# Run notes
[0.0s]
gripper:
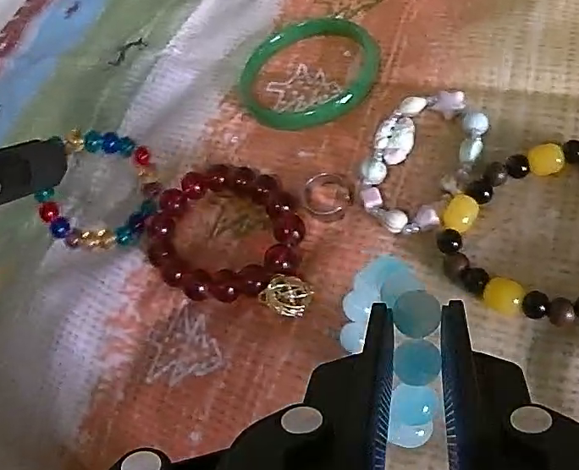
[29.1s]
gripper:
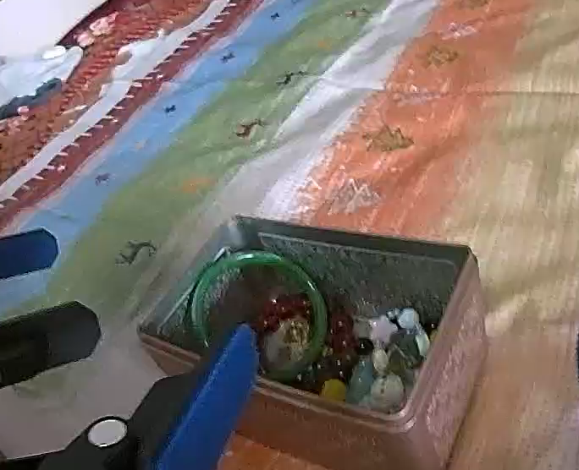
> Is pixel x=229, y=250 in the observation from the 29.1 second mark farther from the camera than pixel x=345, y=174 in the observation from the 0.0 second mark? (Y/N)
Y
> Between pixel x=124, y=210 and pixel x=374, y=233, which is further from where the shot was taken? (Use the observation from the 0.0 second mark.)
pixel x=124, y=210
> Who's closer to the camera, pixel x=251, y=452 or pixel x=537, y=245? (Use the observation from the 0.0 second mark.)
pixel x=251, y=452
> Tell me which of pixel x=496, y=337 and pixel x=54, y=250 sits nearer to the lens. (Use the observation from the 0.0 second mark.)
pixel x=496, y=337
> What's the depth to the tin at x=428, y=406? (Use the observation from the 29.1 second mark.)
17.6 centimetres
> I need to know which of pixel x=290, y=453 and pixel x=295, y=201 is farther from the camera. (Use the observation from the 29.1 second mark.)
pixel x=295, y=201
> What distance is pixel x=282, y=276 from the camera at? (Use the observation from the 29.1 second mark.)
30.5 centimetres
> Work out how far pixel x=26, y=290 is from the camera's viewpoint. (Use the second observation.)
41.2 centimetres
